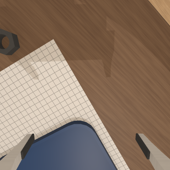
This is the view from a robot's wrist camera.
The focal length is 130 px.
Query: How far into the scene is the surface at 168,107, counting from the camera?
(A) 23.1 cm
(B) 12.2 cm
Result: (A) 23.1 cm
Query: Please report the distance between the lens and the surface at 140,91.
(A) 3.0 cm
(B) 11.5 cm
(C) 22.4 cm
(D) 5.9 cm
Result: (C) 22.4 cm
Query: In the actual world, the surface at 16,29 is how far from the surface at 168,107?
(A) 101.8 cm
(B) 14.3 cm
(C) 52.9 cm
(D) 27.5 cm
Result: (D) 27.5 cm
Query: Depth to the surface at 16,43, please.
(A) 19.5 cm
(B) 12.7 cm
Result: (A) 19.5 cm
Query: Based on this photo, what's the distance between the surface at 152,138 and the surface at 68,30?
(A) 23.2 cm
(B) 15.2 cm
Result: (A) 23.2 cm
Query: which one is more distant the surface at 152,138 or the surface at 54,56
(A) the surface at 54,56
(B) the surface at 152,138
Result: (B) the surface at 152,138
